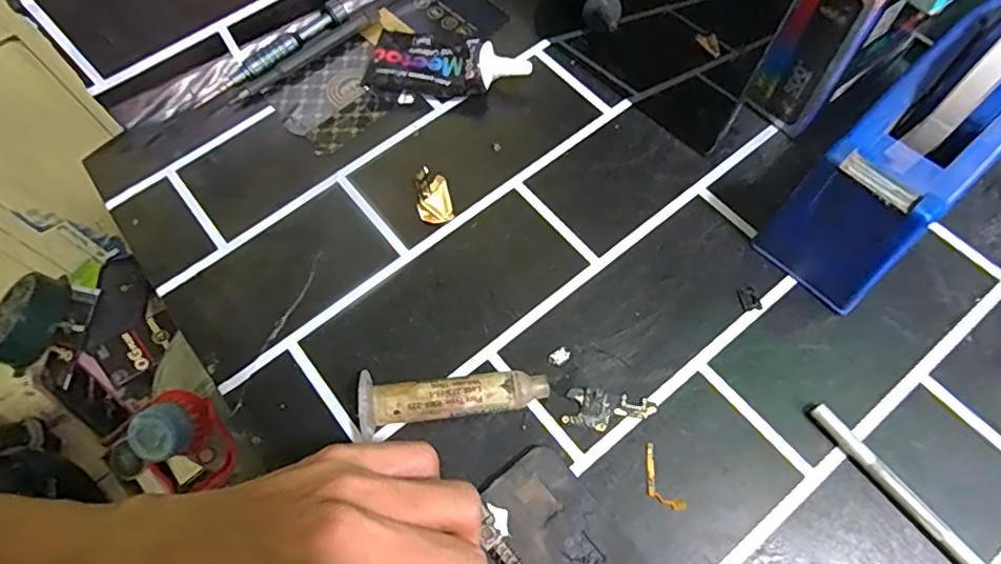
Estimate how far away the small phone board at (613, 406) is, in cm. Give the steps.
Edge pixels: (566, 393), (656, 412)
Real size ≈ 4.4 cm
Size in pixels = sqrt((656 - 566)^2 + (412 - 393)^2) = 92 px
Focal length ≈ 600 px
Depth = focal length * real size / size in pixels = 600 * 4.4 / 92 = 28.7 cm
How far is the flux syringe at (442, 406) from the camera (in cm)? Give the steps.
Edge pixels: (356, 395), (549, 395)
Real size ≈ 9.0 cm
Size in pixels = 549 - 356 = 193 px
Depth = focal length * real size / size in pixels = 600 * 9.0 / 193 = 28.0 cm
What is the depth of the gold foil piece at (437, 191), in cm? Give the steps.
Edge pixels: (426, 165), (438, 225)
Real size ≈ 3.4 cm
Size in pixels = sqrt((438 - 426)^2 + (225 - 165)^2) = 61 px
Depth = focal length * real size / size in pixels = 600 * 3.4 / 61 = 33.4 cm
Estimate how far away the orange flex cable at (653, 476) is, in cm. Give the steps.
Edge pixels: (646, 443), (683, 510)
Real size ≈ 3.5 cm
Size in pixels = sqrt((683 - 646)^2 + (510 - 443)^2) = 77 px
Depth = focal length * real size / size in pixels = 600 * 3.5 / 77 = 27.3 cm
